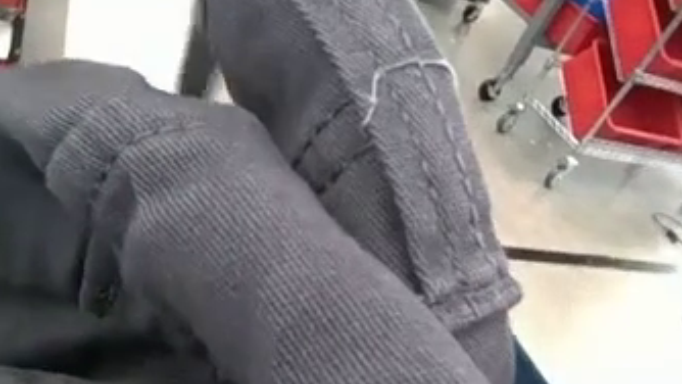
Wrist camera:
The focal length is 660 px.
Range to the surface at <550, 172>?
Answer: 314.1 centimetres
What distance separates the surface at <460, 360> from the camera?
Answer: 6.2 centimetres
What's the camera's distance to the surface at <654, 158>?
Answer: 319.0 centimetres
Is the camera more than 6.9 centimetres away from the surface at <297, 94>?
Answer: Yep
